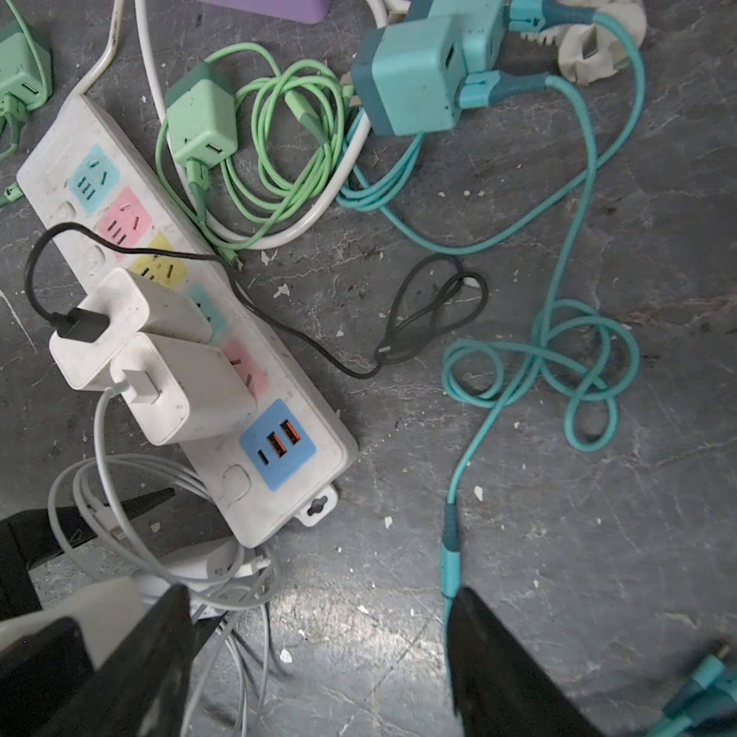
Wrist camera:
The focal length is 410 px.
[request] Which side would I find the white power strip at (267,469) on relative to my fingers, left or right? Tell me briefly.
[reply] Left.
[request] What's the range from the camera to the white power strip at (267,469)? Tell me briefly.
[reply] About 22cm from the camera.
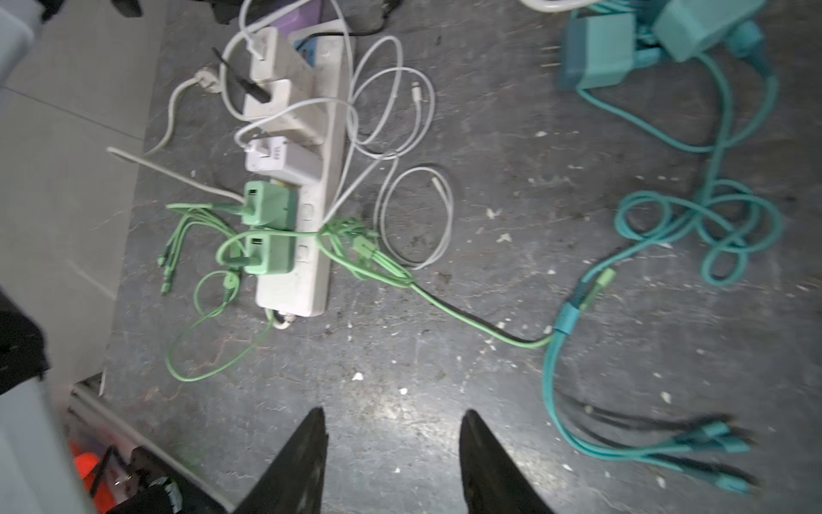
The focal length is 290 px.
[request] Which side would I find the white power strip at (295,293) on relative to my fingers, left or right? Tell me briefly.
[reply] Left.
[request] What's the range from the camera to the white power strip at (295,293)? Tell me briefly.
[reply] About 31cm from the camera.
